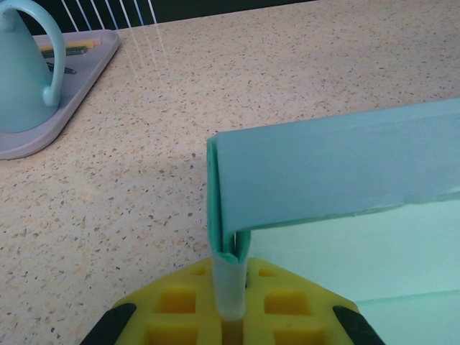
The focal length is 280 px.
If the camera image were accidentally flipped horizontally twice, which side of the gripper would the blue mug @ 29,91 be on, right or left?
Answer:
left
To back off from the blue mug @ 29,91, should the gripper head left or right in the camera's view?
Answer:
right
